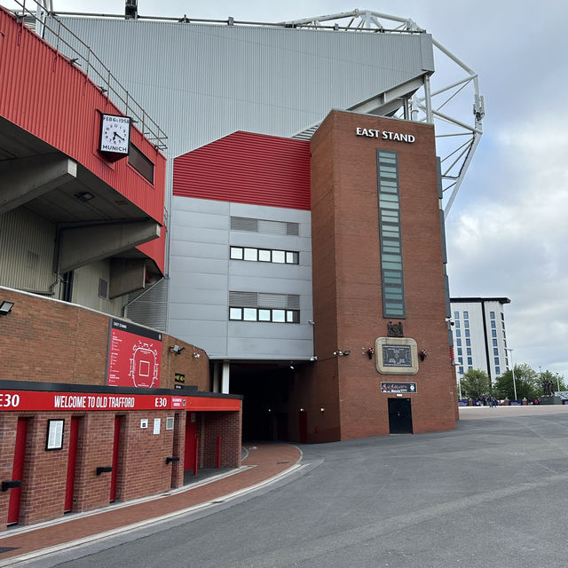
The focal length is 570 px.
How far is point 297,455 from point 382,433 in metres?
9.15

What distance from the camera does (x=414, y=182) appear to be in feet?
127

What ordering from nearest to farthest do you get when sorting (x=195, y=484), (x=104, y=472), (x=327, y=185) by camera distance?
(x=104, y=472) < (x=195, y=484) < (x=327, y=185)

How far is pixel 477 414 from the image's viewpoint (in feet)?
173

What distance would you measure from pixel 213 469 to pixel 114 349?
18.1 ft

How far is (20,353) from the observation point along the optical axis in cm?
1493

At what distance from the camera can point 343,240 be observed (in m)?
36.1

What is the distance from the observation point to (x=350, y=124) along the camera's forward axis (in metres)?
38.2

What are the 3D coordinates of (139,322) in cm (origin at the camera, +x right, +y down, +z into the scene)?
(-922, 247, 3634)

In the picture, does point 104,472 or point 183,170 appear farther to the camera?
point 183,170

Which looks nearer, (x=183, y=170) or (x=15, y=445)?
(x=15, y=445)

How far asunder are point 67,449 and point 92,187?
37.2ft

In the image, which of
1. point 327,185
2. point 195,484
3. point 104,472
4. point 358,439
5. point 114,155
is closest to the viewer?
point 104,472

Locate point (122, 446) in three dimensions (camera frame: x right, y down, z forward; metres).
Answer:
(-3.79, 3.84, 13.39)

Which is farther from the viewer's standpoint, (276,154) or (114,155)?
(276,154)

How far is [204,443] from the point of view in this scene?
21.0 meters

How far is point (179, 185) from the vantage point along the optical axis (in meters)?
38.7

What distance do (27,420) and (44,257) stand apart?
13.5 metres

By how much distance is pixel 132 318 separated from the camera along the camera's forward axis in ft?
119

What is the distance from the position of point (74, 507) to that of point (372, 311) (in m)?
25.9

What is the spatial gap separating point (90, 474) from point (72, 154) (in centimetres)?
1017

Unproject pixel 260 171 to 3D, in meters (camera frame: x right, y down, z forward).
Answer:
(-1.67, -7.97, 40.34)

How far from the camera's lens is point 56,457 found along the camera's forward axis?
11289 mm
